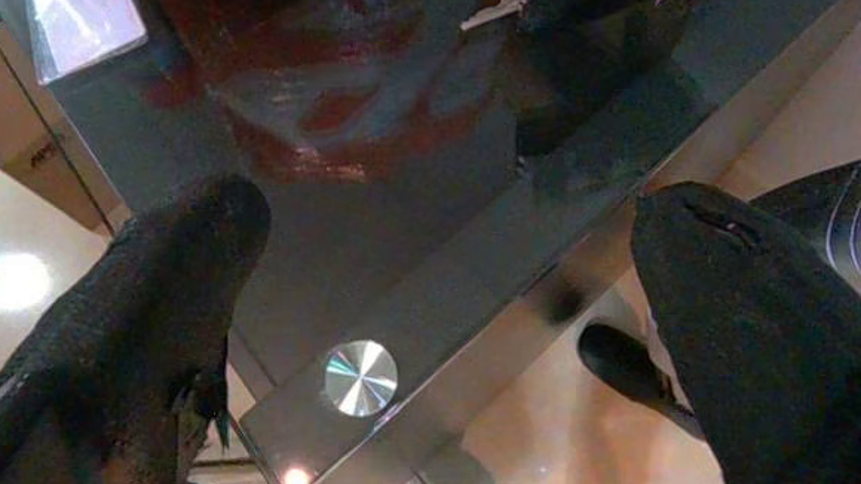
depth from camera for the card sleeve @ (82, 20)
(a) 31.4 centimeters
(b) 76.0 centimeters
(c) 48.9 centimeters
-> a
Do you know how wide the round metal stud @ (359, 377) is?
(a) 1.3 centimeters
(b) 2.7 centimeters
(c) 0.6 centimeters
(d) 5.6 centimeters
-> b
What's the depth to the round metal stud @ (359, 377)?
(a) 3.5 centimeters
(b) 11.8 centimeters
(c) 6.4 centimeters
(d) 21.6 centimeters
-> d
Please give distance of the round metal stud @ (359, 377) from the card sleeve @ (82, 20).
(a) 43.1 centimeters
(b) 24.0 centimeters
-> b
